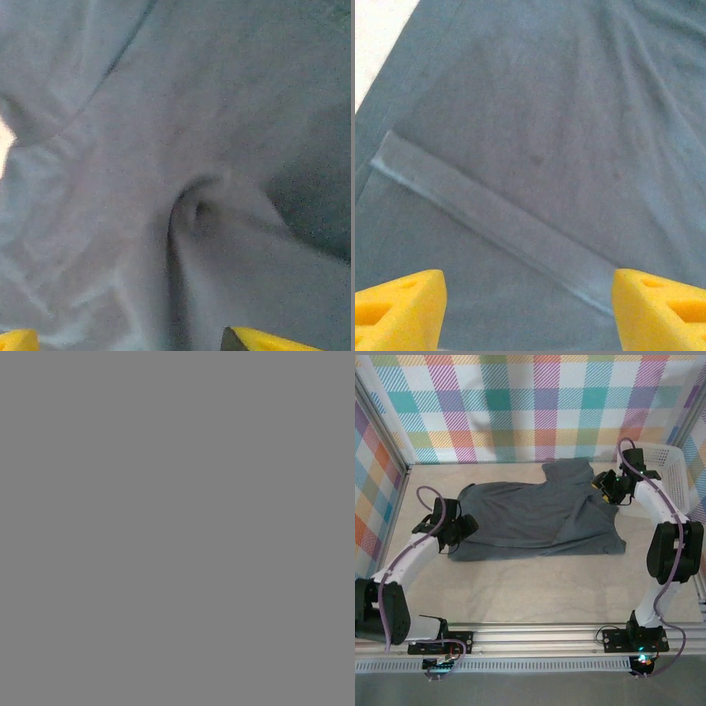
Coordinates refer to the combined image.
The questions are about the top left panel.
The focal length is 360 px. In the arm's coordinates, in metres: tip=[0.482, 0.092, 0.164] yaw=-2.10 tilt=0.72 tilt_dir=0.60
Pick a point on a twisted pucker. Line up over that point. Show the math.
Twisted pucker: at (199, 209)
Spot straight below the gripper: (291, 237)
Offset right in the picture ~ -0.057 m
Offset up in the picture ~ 0.011 m
Picture right, in the arm's axes = (cos(yaw), sin(yaw)) = (cos(-2.10), sin(-2.10)) = (-0.505, -0.863)
Picture up, in the arm's axes = (-sin(yaw), cos(yaw)) = (0.863, -0.505)
Move = offset right * picture right + offset up * picture up = -0.057 * (-0.505, -0.863) + 0.011 * (0.863, -0.505) = (0.038, 0.044) m
Target = tip + move = (0.482, 0.092) + (0.038, 0.044) = (0.520, 0.136) m
Length of the move = sqrt(0.038**2 + 0.044**2) = 0.058 m
Already lined up (within 0.02 m)? 0.058 >= 0.02, so no
